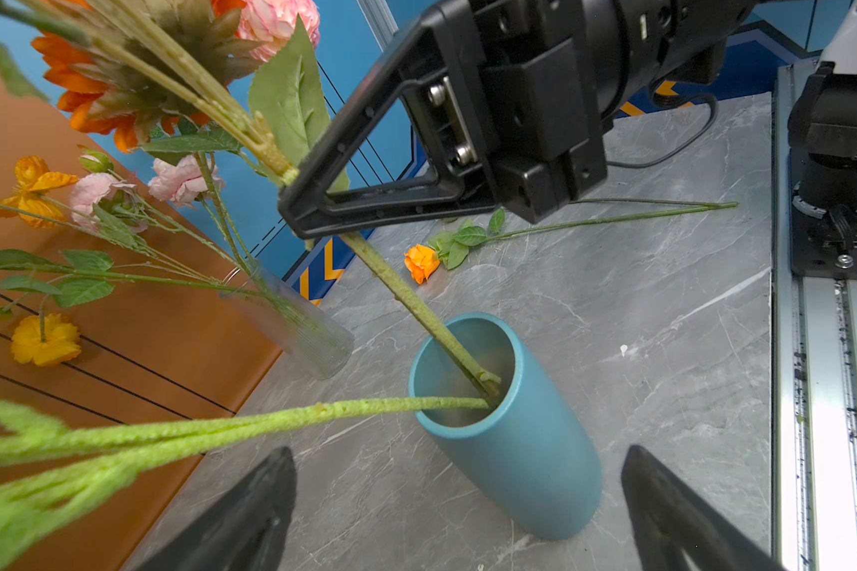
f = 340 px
how much to nudge the hand left or right for the blue vase
Give it in millimeters. Use signs: + is right.
+36
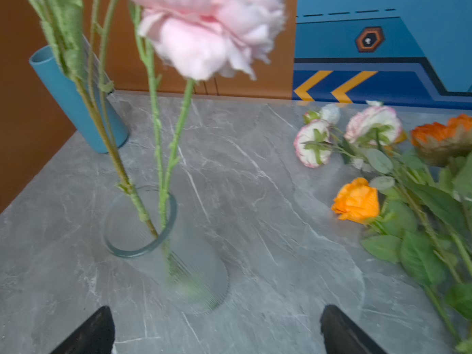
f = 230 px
how much to nudge the hand left or right for the ruffled orange bloom near [356, 204]
Give it in millimeters. Use signs: + is right.
+201
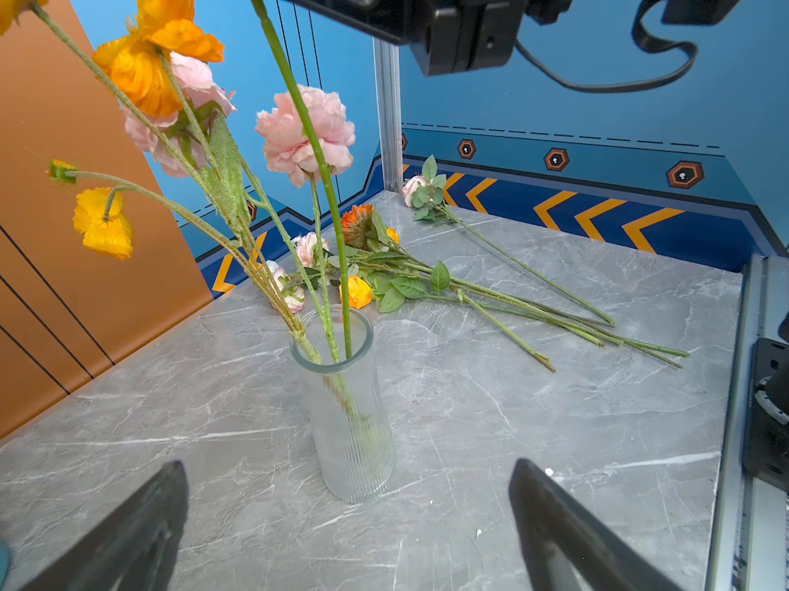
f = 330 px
how much to nudge the hand left or right for the big pink bloom near [287, 148]
Give it in millimeters. Count right as positive.
-42
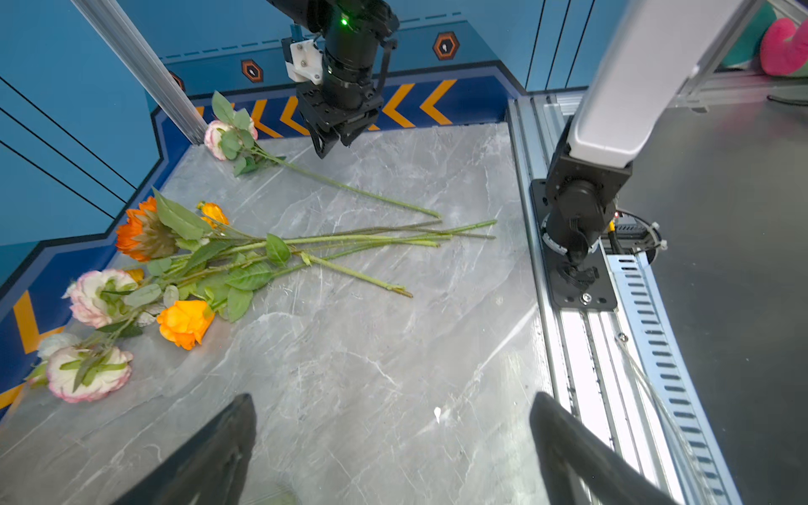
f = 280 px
how much to nudge the hand left or right for the orange bloom near [186, 320]
Give it in millimeters. Use signs: + is right.
-272
